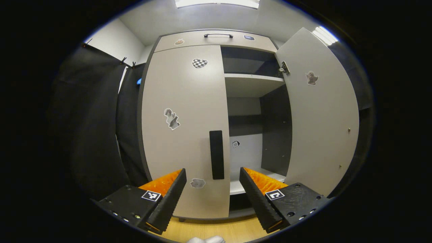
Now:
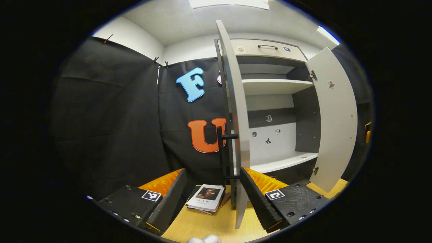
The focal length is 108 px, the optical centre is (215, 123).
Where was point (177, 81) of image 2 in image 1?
[138, 82]
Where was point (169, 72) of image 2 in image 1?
[134, 72]
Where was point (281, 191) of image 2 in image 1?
on the gripper
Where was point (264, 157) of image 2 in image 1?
hidden
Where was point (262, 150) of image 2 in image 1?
hidden
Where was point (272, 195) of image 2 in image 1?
on the gripper
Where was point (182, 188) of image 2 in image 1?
on the gripper
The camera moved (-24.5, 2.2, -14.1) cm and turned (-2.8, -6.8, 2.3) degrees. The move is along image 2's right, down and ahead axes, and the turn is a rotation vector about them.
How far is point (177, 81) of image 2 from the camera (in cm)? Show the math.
In image 1: (138, 82)
Lens distortion: too large to triangulate
Estimated depth ≈ 87.3 cm
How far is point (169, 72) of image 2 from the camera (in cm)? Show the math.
In image 1: (134, 72)
Lens distortion: too large to triangulate
Estimated depth ≈ 88.0 cm
